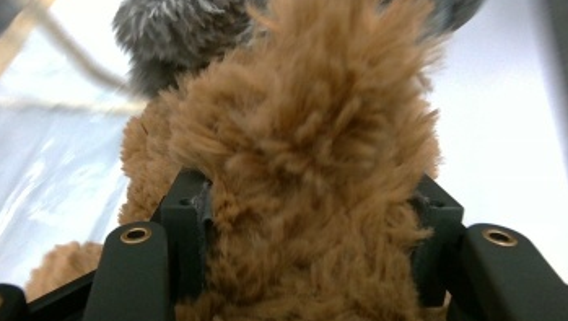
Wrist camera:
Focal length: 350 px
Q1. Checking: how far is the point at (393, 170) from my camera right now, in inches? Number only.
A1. 3

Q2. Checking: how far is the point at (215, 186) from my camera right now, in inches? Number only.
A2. 3

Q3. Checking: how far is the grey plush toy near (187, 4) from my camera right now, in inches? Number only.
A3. 5

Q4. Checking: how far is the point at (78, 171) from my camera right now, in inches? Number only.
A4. 11

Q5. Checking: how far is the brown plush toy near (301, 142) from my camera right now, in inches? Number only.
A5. 3

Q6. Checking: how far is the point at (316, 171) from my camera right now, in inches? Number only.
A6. 3

